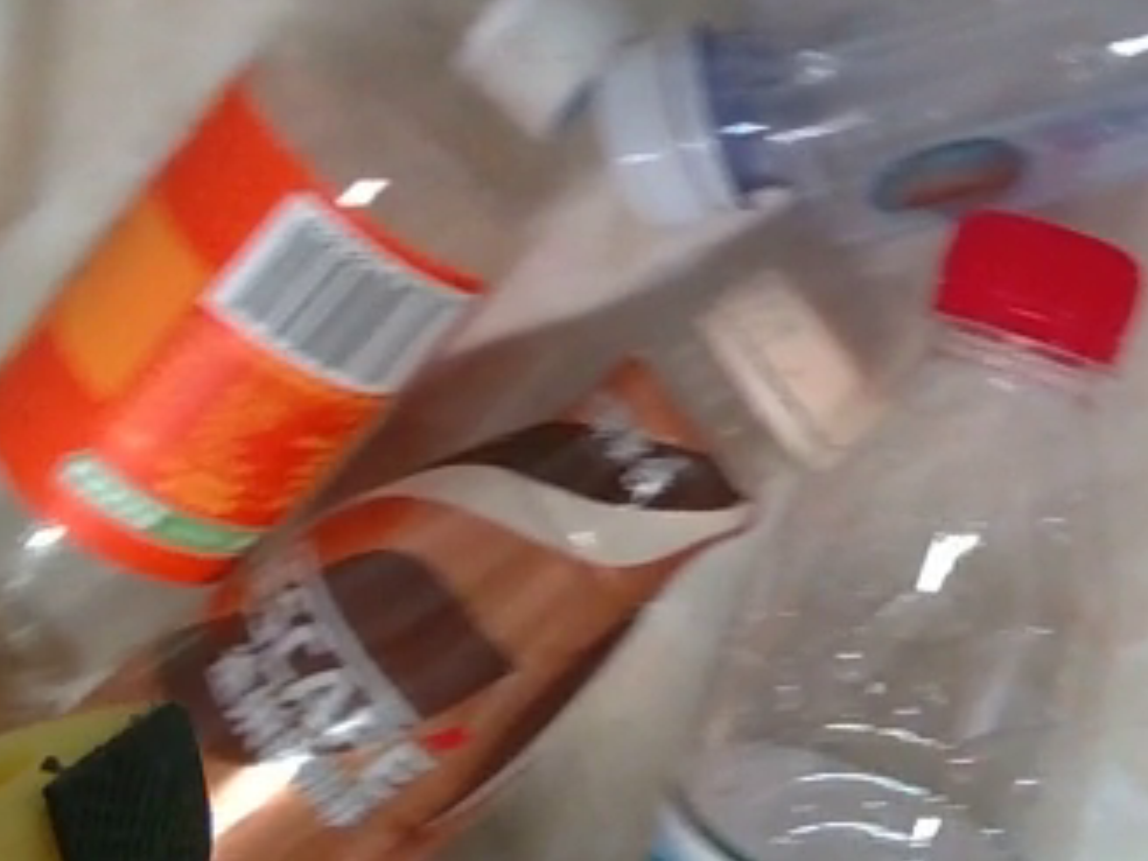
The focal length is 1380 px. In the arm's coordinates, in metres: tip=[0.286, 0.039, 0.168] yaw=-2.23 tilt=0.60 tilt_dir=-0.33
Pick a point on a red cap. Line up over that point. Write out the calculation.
Red cap: at (1030, 281)
Going straight down, the gripper lands at: (941, 569)
Offset right in the picture ≈ 0.015 m
Offset up in the picture ≈ 0.044 m
Picture right, in the arm's axes = (cos(yaw), sin(yaw)) = (cos(-2.23), sin(-2.23)) = (-0.612, -0.790)
Picture up, in the arm's axes = (-sin(yaw), cos(yaw)) = (0.790, -0.612)
Move = offset right × picture right + offset up × picture up = 0.015 × (-0.612, -0.790) + 0.044 × (0.790, -0.612) = (0.026, -0.039) m
New position = tip + move = (0.286, 0.039) + (0.026, -0.039) = (0.312, 0.000) m
Length of the move = √(0.026² + (-0.039)²) = 0.047 m
Already lined up (within 0.02 m)? 0.047 ≥ 0.02, so no
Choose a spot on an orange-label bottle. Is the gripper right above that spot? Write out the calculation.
Orange-label bottle: at (246, 323)
Going straight down, the gripper lands at: (941, 569)
Offset right in the picture ≈ -0.106 m
Offset up in the picture ≈ 0.039 m
Picture right, in the arm's axes = (cos(yaw), sin(yaw)) = (cos(-2.23), sin(-2.23)) = (-0.612, -0.790)
Picture up, in the arm's axes = (-sin(yaw), cos(yaw)) = (0.790, -0.612)
Move = offset right × picture right + offset up × picture up = -0.106 × (-0.612, -0.790) + 0.039 × (0.790, -0.612) = (0.096, 0.060) m
New position = tip + move = (0.286, 0.039) + (0.096, 0.060) = (0.382, 0.099) m
Length of the move = √(0.096² + 0.060²) = 0.113 m
Lined up (within 0.02 m)? 0.113 ≥ 0.02, so no
